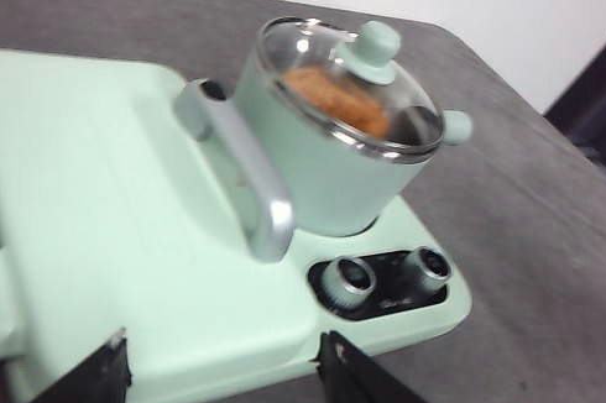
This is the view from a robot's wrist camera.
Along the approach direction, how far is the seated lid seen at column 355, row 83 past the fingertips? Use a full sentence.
For the fingertips to be even with the seated lid seen at column 355, row 83, the arm must advance 327 mm.
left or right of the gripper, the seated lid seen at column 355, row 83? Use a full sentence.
For alignment with the seated lid seen at column 355, row 83, the direction of travel is right.
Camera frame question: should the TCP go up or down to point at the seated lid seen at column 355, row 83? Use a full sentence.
Pointing the TCP at the seated lid seen at column 355, row 83 means moving it in the image up.
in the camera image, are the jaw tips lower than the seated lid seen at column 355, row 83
Yes.
